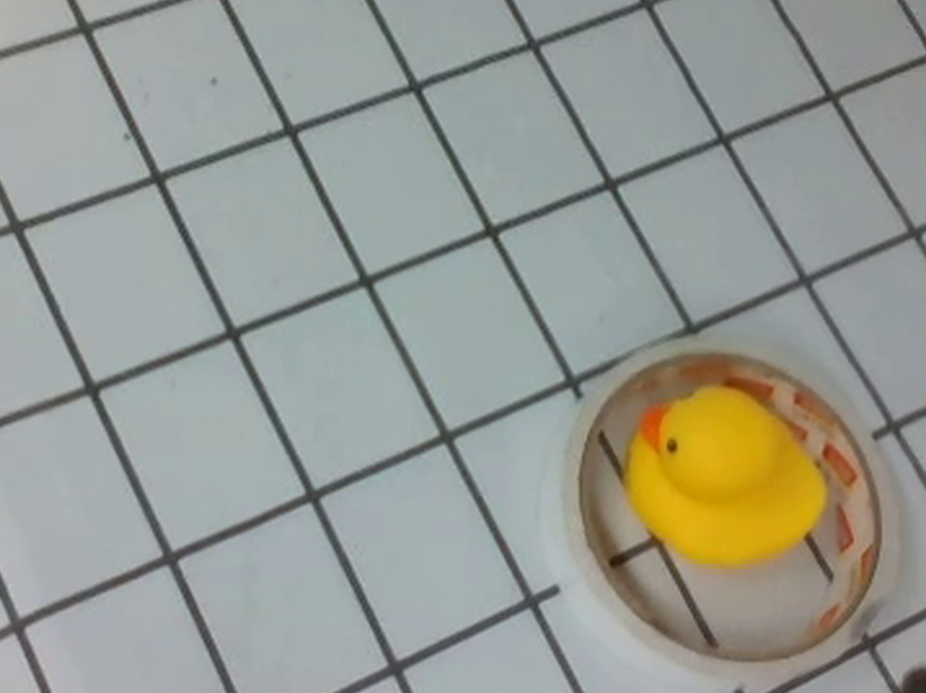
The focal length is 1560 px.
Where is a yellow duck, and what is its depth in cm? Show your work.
Pixel: (728, 487)
Opposite edges: (666, 404), (773, 554)
Size in pixels = √((773 − 666)² + (554 − 404)²) = 184 px
Actual size ≈ 4.8 cm
Depth = focal length × actual size / size in pixels = 1560 × 4.8 / 184 = 40.7 cm
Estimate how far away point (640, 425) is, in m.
0.42
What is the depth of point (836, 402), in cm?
42.8
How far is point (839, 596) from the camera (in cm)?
41.4
